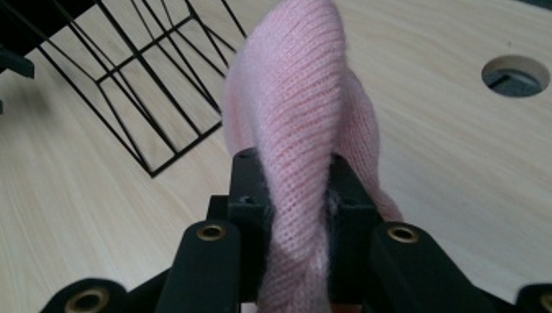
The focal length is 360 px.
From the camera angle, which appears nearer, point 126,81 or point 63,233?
point 63,233

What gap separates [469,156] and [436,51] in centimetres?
11.9

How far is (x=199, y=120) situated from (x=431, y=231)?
0.243 m

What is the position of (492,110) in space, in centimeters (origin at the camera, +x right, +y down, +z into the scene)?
(18.3, -3.9, 31.4)

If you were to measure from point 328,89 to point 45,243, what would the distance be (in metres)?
0.371

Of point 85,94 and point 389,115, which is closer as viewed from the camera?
point 389,115

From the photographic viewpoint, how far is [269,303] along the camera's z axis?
78mm

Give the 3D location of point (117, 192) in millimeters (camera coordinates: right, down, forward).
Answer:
(-163, 37, 354)

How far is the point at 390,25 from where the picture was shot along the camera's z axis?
1.275ft

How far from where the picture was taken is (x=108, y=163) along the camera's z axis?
37.7cm

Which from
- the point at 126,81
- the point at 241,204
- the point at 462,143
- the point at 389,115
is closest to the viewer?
the point at 241,204

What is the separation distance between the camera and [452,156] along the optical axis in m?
0.301

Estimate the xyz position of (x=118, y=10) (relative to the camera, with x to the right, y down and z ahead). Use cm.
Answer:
(-24.4, -22.6, 52.9)

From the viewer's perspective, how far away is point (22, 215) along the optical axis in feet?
1.206

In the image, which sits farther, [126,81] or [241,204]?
[126,81]

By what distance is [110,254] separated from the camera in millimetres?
321

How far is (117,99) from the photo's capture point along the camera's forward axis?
0.426 metres

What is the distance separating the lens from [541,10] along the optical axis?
13.97 inches

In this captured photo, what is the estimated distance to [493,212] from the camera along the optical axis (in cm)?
27.4

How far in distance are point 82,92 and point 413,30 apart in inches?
15.94

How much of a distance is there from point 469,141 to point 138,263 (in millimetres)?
302

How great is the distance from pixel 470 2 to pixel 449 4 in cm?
2.0

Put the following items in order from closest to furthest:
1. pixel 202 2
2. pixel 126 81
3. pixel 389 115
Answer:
1. pixel 389 115
2. pixel 126 81
3. pixel 202 2
